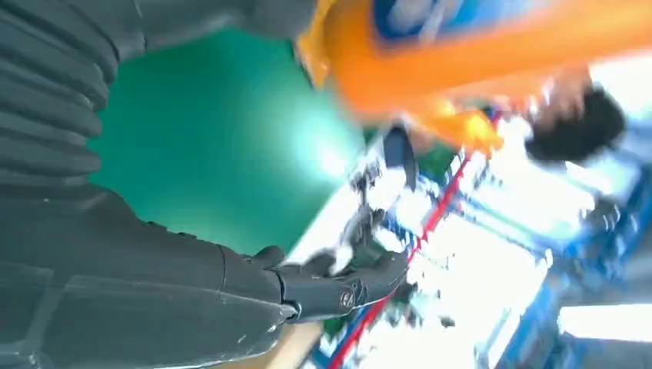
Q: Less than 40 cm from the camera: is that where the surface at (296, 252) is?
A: no
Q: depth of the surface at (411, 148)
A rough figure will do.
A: 0.95 m
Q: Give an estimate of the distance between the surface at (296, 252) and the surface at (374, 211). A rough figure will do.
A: 0.45 m
